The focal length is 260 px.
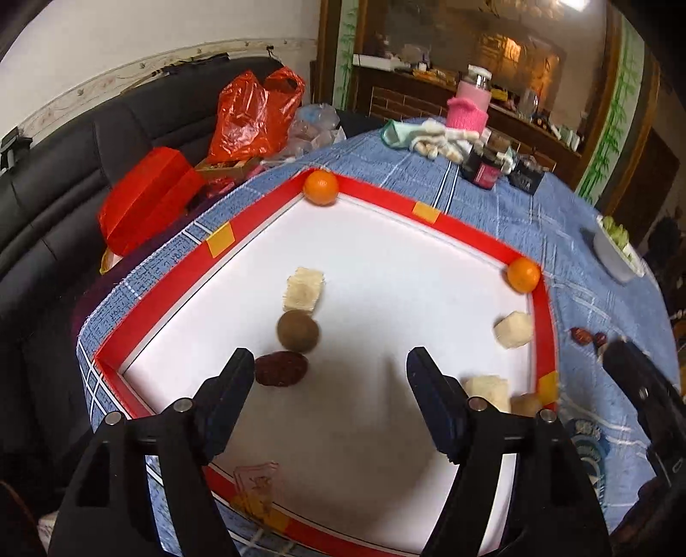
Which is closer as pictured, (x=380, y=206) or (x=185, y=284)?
(x=185, y=284)

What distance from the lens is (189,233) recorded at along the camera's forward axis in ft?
0.70

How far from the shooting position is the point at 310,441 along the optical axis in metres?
0.12

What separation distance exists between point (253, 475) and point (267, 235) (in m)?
0.18

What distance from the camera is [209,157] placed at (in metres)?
0.70

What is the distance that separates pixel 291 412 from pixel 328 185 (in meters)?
0.20

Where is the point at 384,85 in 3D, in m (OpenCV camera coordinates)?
(0.271, -0.977, 1.036)

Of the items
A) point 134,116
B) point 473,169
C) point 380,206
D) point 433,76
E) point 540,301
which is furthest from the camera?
point 433,76

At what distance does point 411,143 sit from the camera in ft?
1.22

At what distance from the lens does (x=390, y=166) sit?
0.33 m

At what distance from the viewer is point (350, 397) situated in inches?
5.46

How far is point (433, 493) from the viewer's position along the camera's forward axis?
0.335 feet

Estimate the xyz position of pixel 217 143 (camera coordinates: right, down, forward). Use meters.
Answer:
(-0.344, -0.417, 0.676)

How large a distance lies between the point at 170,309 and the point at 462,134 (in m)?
0.48

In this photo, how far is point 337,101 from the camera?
1403mm

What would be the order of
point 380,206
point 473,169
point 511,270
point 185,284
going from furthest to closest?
point 473,169
point 380,206
point 511,270
point 185,284

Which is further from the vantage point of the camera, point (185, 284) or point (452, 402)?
point (185, 284)

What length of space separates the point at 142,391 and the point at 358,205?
249 millimetres

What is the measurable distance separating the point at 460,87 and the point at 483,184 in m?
0.21

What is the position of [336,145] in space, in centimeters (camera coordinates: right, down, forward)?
(1.0, -20.3, 35.9)

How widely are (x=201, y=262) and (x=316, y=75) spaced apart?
167.4 cm

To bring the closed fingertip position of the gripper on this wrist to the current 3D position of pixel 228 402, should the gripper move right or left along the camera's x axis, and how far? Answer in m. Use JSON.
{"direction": "left", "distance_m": 0.034}

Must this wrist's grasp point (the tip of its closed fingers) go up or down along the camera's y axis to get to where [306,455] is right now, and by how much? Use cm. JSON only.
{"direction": "down", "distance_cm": 5.6}

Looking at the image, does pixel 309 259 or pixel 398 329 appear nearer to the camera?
pixel 398 329

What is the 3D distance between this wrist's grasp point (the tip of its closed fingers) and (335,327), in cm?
3.7

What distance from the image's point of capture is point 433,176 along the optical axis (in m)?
0.34

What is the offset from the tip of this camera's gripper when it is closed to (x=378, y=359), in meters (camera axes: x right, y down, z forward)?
(0.030, 0.014, 0.026)
